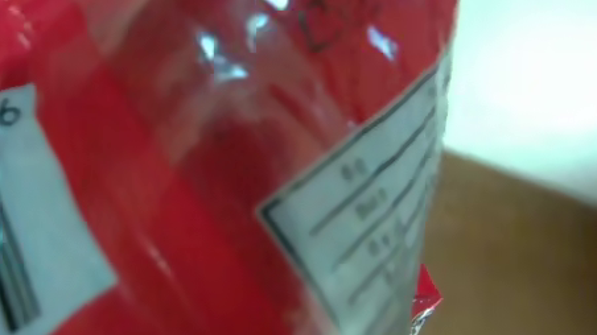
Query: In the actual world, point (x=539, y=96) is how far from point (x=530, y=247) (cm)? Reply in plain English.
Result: Point (x=539, y=96) and point (x=530, y=247) sit about 35.8 centimetres from each other.
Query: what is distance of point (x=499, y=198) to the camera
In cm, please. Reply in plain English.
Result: Along the camera's viewing axis, point (x=499, y=198) is 85.1 centimetres out.
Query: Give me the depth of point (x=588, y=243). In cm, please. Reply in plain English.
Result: The estimated depth of point (x=588, y=243) from the camera is 96.4 centimetres.
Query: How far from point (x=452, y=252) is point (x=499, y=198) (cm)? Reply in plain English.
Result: Between point (x=499, y=198) and point (x=452, y=252), the distance is 18.6 centimetres.
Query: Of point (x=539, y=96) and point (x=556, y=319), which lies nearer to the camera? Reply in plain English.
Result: Between point (x=556, y=319) and point (x=539, y=96), the nearer to the camera turns out to be point (x=539, y=96).
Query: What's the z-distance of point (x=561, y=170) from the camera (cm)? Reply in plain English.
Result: Looking through the camera, point (x=561, y=170) is about 86.1 centimetres away.
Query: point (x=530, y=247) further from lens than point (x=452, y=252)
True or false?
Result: true
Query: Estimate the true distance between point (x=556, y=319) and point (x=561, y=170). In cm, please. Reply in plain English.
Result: The direct distance between point (x=556, y=319) and point (x=561, y=170) works out to 27.8 centimetres.
